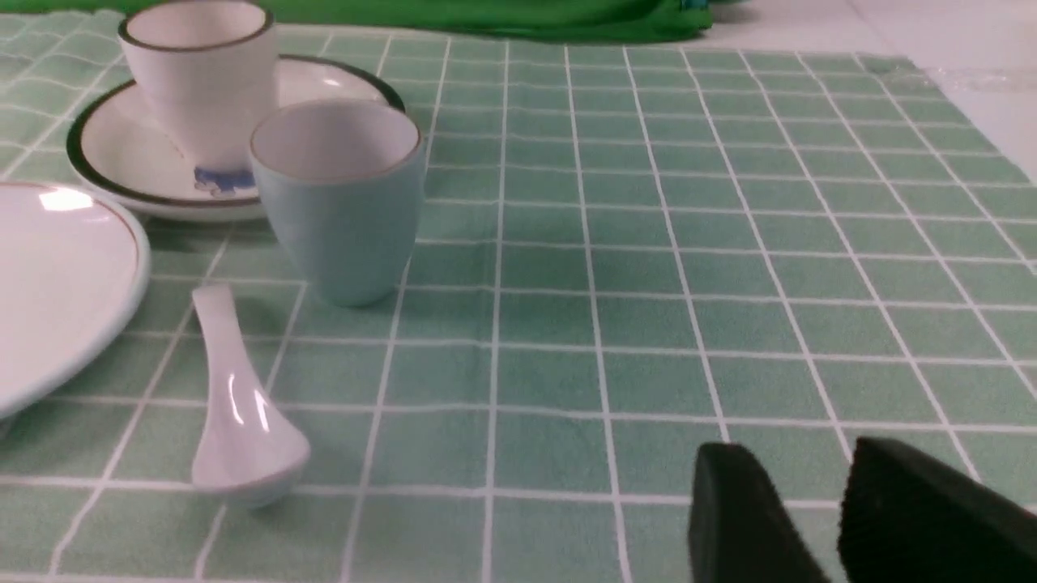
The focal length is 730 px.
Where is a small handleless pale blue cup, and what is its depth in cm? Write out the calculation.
Pixel: (336, 148)
Opposite edges: (337, 99), (337, 304)
Size in pixels = 304 − 99 = 205 px
Physical size ≈ 9.7 cm
Depth = focal length × physical size / size in pixels = 730 × 9.7 / 205 = 34.5 cm
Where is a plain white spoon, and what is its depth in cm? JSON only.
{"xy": [253, 448], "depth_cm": 27.3}
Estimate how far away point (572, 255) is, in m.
0.39
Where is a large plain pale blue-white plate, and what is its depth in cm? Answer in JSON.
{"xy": [74, 240], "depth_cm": 36.1}
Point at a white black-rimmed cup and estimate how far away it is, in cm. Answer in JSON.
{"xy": [221, 100], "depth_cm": 38.6}
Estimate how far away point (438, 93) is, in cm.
53.1
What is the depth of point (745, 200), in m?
0.44
